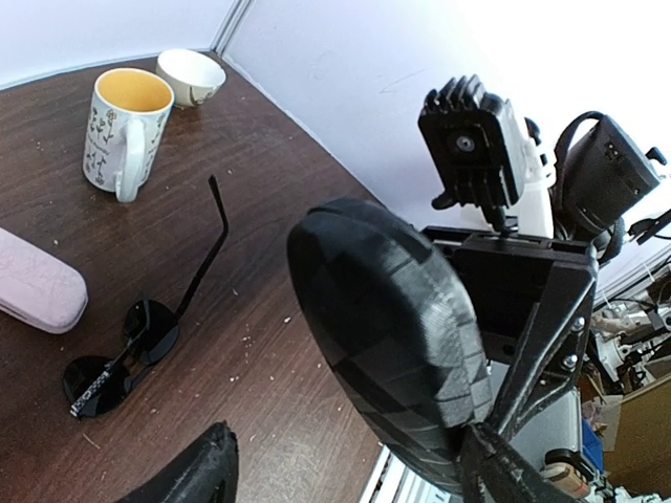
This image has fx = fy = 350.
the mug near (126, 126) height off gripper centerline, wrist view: Up 0.09 meters
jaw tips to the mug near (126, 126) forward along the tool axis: 0.24 meters
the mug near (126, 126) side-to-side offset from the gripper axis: Left 0.21 meters
